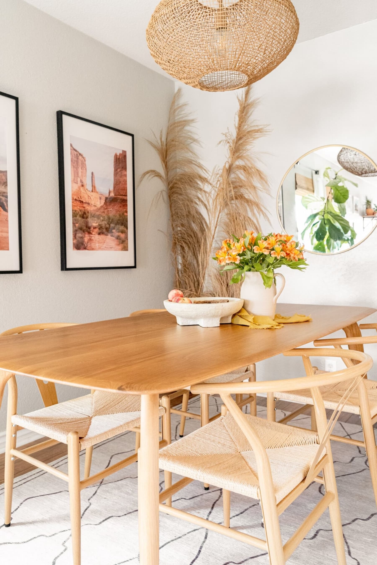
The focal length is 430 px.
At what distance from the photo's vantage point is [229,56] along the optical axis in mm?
1777

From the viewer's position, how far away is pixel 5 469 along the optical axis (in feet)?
5.48

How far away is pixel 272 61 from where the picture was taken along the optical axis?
72.5 inches

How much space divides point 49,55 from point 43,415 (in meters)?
2.20

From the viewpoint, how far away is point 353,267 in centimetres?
298

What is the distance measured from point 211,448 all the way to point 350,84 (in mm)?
2667

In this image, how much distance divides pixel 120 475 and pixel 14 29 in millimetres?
2511

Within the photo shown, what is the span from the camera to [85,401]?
5.94 ft

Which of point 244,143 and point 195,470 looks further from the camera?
point 244,143

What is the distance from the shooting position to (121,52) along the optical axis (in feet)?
10.5

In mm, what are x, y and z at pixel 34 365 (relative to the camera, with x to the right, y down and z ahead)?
(-401, 216, 1128)

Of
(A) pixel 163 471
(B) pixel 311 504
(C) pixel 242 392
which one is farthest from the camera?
(A) pixel 163 471

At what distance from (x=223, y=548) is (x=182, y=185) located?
107 inches

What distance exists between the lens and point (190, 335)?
1.60 meters

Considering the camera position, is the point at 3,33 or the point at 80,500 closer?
the point at 80,500

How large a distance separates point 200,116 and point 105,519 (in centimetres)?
307

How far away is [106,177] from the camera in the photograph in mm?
3064

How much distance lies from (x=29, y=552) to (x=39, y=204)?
1850mm

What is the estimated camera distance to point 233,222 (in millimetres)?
3412

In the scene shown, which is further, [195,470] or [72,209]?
[72,209]

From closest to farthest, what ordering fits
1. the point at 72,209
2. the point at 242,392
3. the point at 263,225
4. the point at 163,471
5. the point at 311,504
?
the point at 242,392 < the point at 311,504 < the point at 163,471 < the point at 72,209 < the point at 263,225

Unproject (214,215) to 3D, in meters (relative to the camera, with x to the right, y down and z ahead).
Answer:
(0.21, -0.54, 3.48)

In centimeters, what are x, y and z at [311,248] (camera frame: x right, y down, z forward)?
(88, -24, 311)
